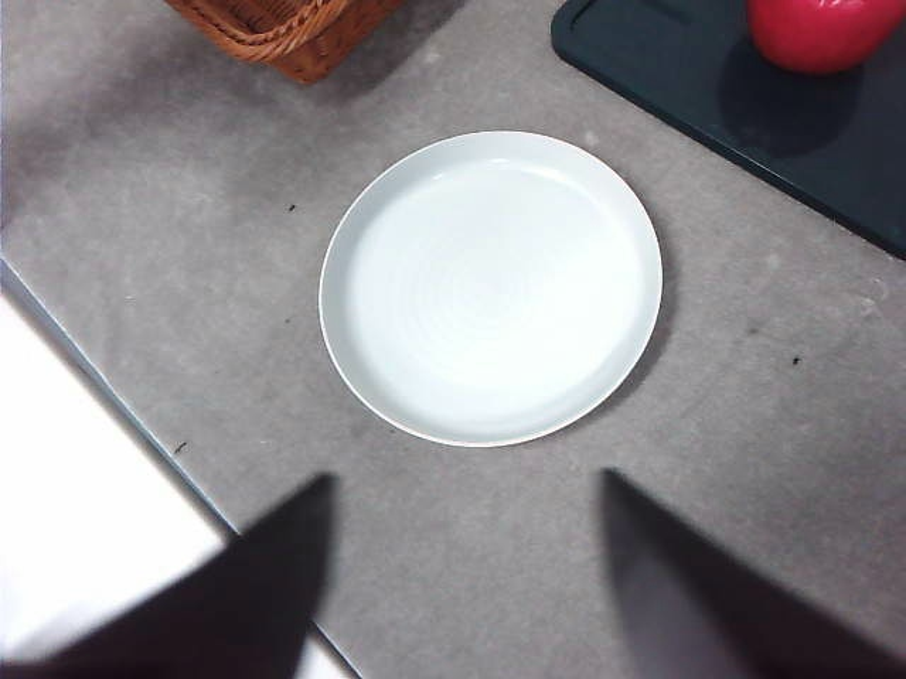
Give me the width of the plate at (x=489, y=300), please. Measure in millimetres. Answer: The plate at (x=489, y=300): about 185 mm.
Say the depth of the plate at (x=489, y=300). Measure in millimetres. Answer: Approximately 355 mm.
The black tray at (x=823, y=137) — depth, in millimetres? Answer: Somewhere near 350 mm.
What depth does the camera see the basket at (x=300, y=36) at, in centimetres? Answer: Roughly 37.5 cm from the viewpoint.
